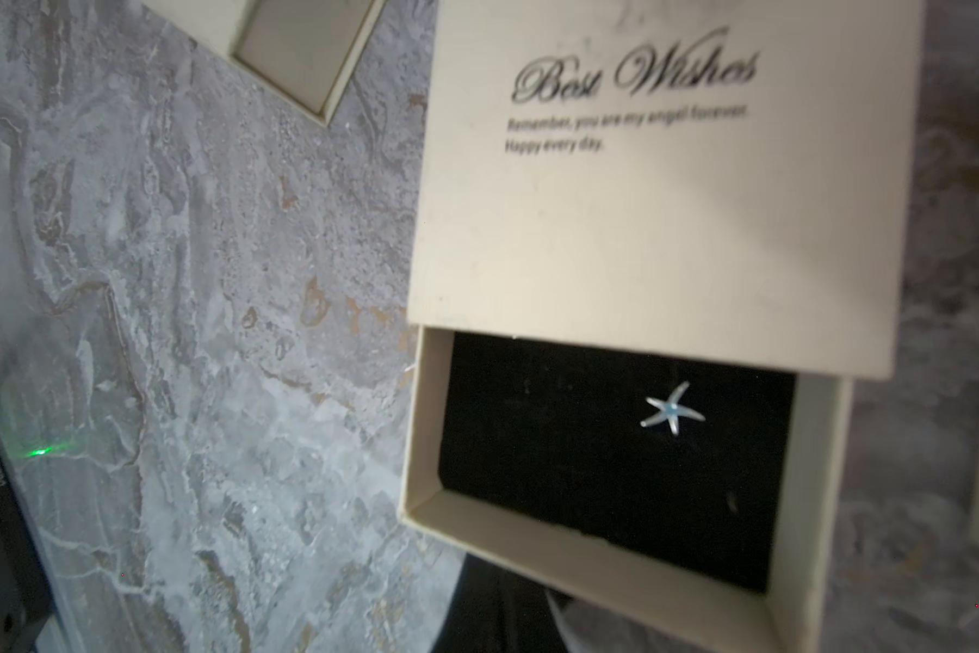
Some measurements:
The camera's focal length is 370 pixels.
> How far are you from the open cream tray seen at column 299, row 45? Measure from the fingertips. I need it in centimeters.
14.9 centimeters
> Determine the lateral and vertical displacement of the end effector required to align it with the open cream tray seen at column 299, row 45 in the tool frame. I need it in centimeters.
left: 6.5 centimeters, up: 11.0 centimeters
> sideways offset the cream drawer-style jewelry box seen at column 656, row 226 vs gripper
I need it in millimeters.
right: 26 millimeters
